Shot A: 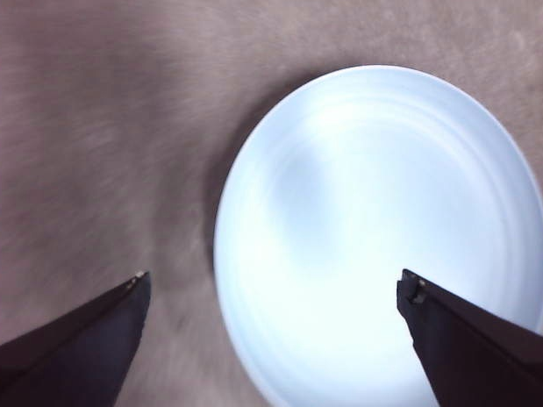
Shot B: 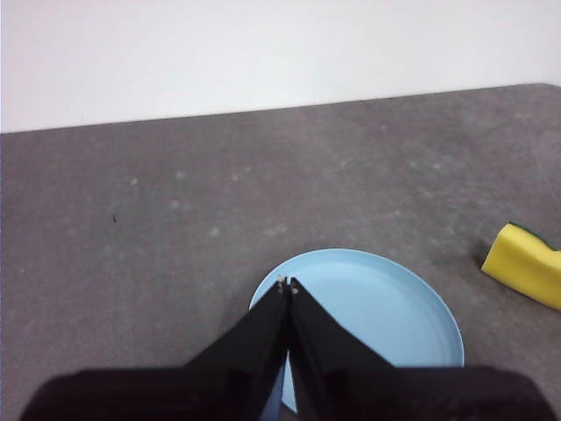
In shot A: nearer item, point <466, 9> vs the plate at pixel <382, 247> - The plate at pixel <382, 247>.
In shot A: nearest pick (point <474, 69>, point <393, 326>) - Point <393, 326>.
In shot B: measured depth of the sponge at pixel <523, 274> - 17.6 inches.
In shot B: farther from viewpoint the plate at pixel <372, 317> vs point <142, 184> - Point <142, 184>.
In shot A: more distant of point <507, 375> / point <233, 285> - Point <233, 285>.
